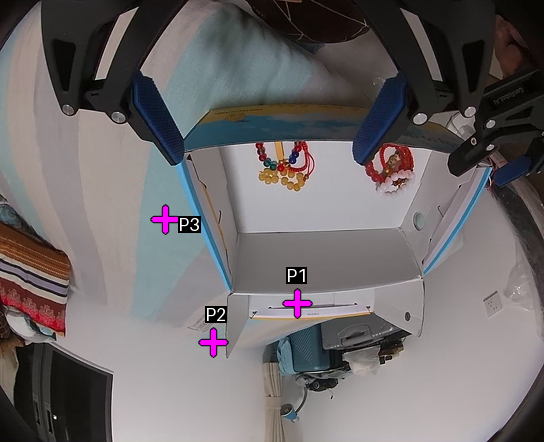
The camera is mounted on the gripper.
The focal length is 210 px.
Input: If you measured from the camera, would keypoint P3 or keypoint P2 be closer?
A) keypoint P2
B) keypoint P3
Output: B
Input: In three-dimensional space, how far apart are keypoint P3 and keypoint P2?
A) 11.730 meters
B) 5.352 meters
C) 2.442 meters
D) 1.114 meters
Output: D
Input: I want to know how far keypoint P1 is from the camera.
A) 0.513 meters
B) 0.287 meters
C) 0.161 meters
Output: A
